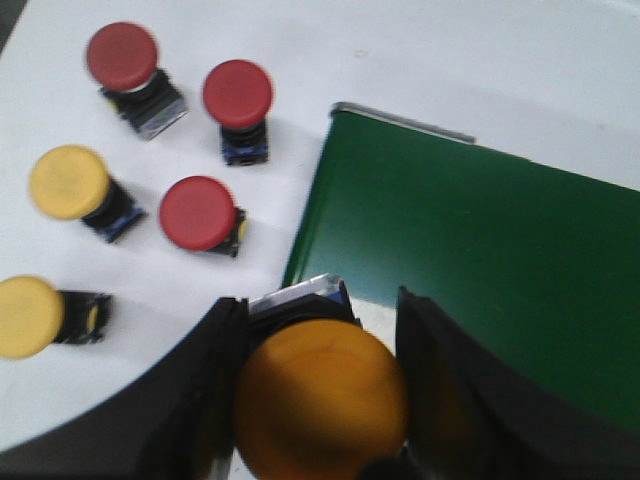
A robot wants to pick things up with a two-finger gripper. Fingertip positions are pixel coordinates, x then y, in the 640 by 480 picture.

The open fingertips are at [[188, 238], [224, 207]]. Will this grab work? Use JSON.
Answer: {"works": false, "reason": "too_narrow"}

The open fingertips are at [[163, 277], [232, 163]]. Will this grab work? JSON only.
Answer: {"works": true}

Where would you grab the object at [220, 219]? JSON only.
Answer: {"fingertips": [[162, 258], [248, 188]]}

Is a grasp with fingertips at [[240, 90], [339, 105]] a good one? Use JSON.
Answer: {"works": false, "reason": "finger_hits_object"}

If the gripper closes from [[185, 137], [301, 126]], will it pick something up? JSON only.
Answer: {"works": true}

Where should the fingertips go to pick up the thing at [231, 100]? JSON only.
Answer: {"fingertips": [[191, 124], [292, 105]]}

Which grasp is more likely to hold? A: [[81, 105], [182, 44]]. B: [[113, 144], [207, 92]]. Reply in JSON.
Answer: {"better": "A", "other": "slips"}

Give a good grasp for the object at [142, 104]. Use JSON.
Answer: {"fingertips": [[89, 106], [183, 55]]}

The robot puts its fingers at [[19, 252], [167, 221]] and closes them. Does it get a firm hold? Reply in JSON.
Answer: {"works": false, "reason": "slips"}

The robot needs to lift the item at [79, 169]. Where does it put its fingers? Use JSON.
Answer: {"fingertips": [[55, 242], [124, 151]]}

